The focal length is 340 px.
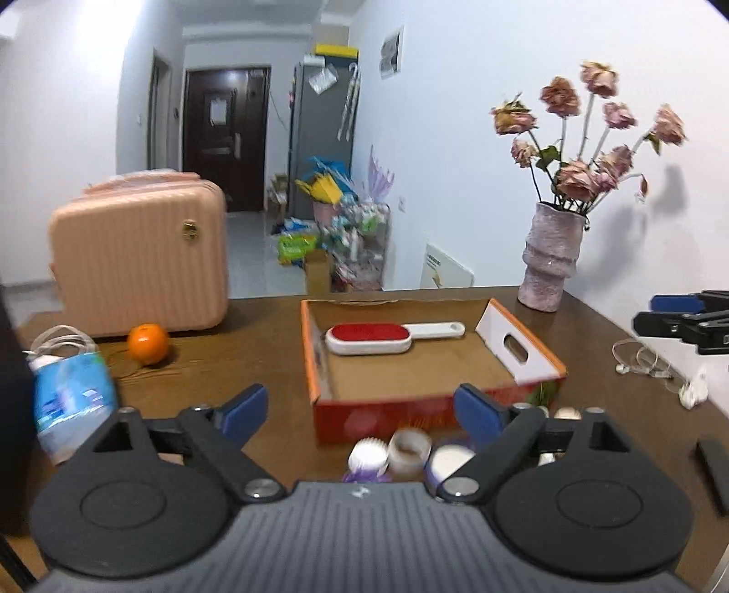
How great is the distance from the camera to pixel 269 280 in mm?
2523

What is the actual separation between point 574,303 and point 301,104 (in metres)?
2.625

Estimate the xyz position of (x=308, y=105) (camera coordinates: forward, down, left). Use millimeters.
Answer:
(2498, -1680, 459)

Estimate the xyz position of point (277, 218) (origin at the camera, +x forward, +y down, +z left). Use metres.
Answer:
(3.793, -1.003, 0.998)

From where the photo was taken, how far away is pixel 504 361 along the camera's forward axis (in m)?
0.497

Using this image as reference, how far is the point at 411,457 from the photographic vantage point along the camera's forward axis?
1.030 feet

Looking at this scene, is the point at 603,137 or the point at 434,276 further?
the point at 434,276

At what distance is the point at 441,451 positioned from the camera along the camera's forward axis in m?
0.341

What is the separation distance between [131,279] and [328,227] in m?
2.235

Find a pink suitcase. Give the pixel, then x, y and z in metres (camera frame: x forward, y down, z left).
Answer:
[137, 256], at (0.406, -0.070, 0.322)

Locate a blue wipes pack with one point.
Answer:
(69,397)

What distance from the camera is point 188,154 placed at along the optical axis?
12.140ft

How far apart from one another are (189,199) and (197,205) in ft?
0.049

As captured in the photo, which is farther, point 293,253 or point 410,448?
point 293,253

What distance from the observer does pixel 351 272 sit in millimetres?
2239

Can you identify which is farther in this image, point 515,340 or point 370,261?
point 370,261

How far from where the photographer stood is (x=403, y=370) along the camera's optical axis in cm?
47.4

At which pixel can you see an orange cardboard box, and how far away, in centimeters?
(315,365), 36.5 centimeters

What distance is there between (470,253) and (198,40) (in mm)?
4328

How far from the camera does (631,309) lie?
63.3cm
